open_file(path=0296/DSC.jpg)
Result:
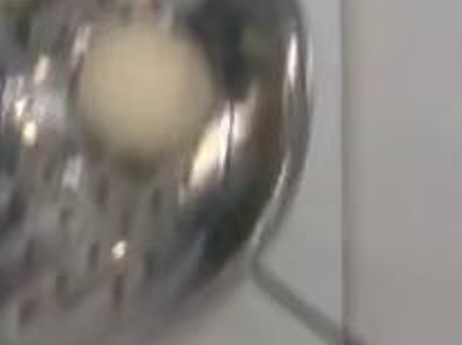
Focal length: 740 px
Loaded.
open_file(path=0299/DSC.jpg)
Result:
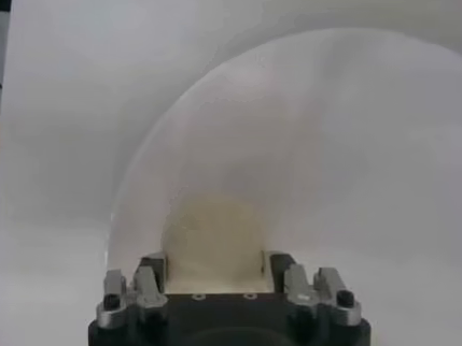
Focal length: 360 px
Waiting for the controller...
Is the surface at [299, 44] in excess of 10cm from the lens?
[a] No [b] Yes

b

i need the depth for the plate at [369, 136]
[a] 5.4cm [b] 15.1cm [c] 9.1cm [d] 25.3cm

d

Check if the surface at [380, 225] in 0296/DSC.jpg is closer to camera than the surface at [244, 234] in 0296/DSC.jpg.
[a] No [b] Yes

a

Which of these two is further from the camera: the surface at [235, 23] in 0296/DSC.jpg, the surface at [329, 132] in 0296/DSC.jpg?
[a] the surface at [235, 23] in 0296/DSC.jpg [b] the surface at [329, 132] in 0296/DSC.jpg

b

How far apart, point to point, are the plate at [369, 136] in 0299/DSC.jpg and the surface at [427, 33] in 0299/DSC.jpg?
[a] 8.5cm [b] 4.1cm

a

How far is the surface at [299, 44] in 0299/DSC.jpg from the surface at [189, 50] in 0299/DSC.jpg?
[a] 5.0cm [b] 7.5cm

b

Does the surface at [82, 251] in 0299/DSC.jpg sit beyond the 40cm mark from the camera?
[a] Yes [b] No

b

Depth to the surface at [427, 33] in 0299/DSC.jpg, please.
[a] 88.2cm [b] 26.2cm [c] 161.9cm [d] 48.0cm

b

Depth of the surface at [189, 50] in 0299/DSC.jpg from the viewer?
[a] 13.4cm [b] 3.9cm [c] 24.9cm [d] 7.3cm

c

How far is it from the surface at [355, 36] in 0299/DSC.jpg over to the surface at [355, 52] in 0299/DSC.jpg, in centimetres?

1.0cm.

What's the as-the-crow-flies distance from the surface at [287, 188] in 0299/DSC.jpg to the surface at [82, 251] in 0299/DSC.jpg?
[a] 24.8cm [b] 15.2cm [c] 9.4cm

b

